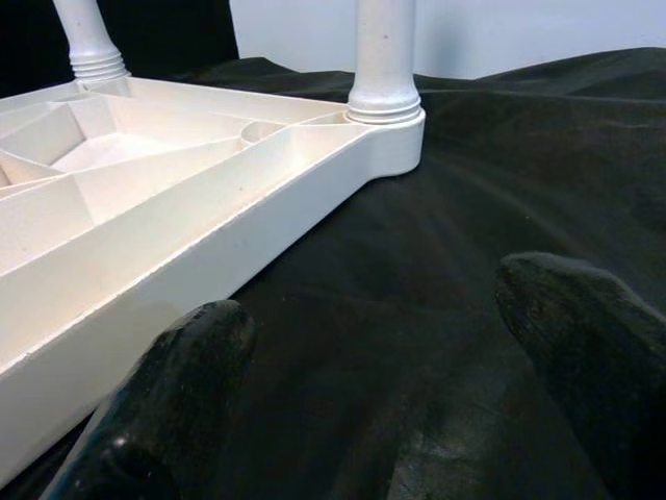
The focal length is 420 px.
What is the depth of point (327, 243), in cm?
22.4
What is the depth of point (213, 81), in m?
0.519
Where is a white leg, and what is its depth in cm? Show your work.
Location: (96, 59)
Edges: (69, 45), (106, 31)
Size in pixels = sqrt((106 - 69)^2 + (45 - 31)^2) = 40 px
Physical size: about 3.5 cm
Distance from the camera = focal length * physical size / size in pixels = 420 * 3.5 / 40 = 36.8 cm
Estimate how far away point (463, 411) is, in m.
0.140
